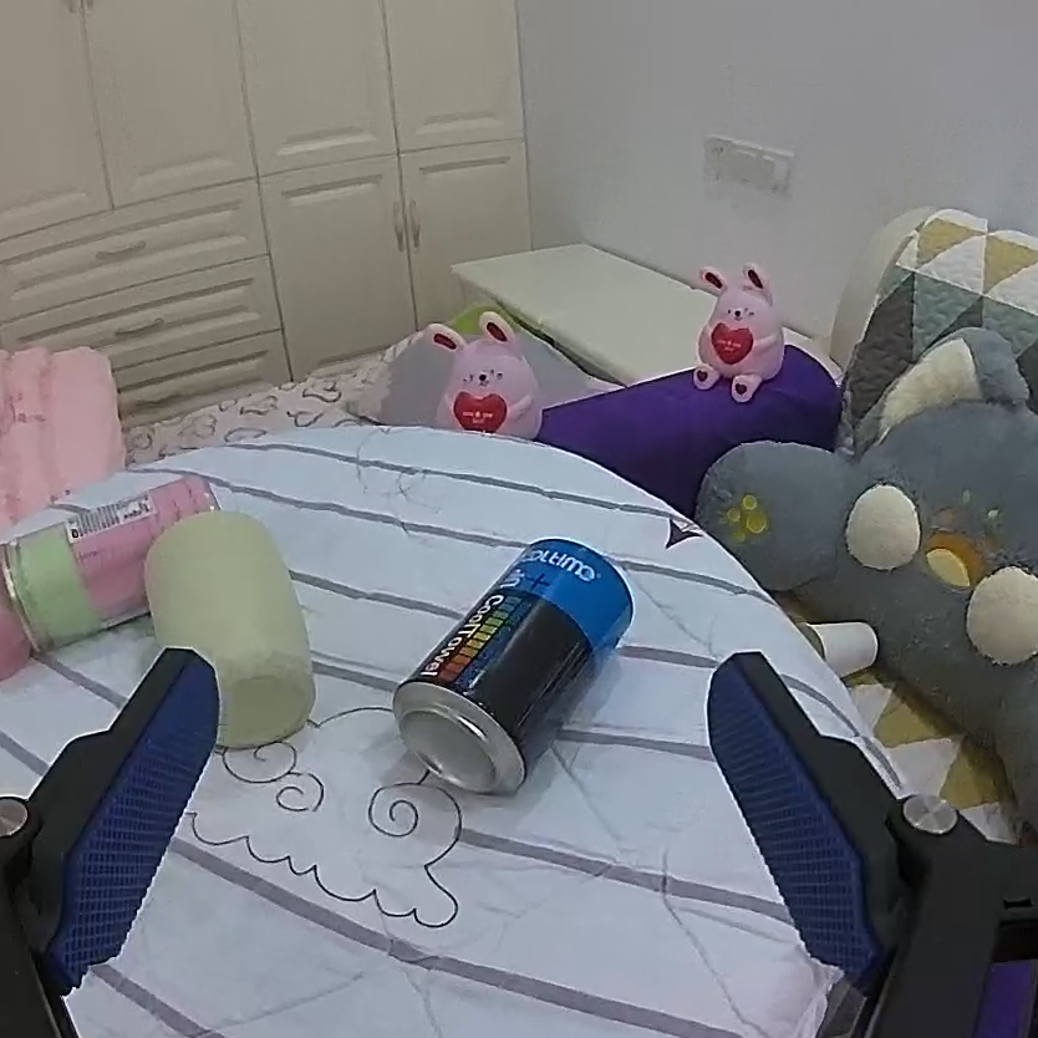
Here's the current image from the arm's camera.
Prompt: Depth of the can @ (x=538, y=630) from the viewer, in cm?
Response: The can @ (x=538, y=630) is at a depth of 31.4 cm.

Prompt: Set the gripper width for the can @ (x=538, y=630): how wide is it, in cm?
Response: The can @ (x=538, y=630) measures 5.2 cm across.

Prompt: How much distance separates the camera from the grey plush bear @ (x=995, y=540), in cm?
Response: The camera is separated from the grey plush bear @ (x=995, y=540) by 61.5 cm.

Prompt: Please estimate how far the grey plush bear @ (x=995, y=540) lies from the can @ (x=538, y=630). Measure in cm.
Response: distance from the grey plush bear @ (x=995, y=540) to the can @ (x=538, y=630) is roughly 57.5 cm

